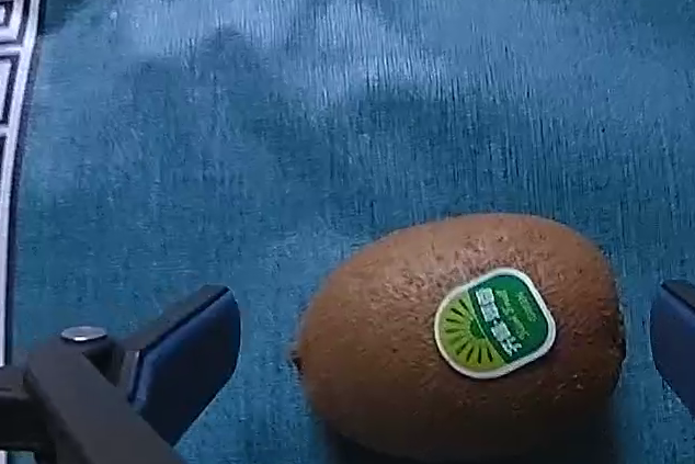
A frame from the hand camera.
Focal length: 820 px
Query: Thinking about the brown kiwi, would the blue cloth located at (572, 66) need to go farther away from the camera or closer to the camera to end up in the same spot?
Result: closer
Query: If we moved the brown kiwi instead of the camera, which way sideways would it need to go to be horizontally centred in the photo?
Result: left
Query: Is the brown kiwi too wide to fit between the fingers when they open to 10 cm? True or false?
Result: false
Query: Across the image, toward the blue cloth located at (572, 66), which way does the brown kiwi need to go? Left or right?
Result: right
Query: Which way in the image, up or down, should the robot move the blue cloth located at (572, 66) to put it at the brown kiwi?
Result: down
